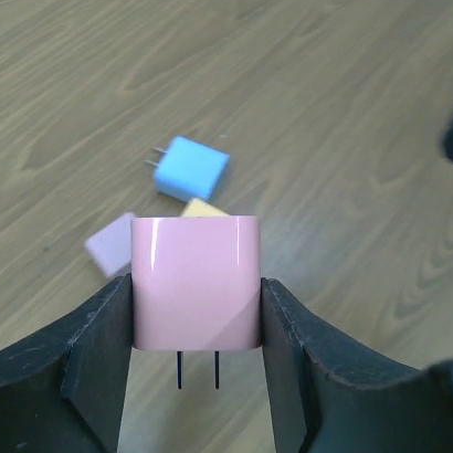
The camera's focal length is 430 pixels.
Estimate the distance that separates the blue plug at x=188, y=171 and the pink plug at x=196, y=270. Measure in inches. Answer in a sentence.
A string stretched from the blue plug at x=188, y=171 to the pink plug at x=196, y=270 would measure 7.2 inches.

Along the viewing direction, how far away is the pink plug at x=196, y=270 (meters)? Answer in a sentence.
The camera is separated from the pink plug at x=196, y=270 by 0.133 meters.

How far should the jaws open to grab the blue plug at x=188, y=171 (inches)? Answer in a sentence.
The true width of the blue plug at x=188, y=171 is 1.7 inches.

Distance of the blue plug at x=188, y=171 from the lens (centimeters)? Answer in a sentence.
The distance from the camera to the blue plug at x=188, y=171 is 30.6 centimeters.

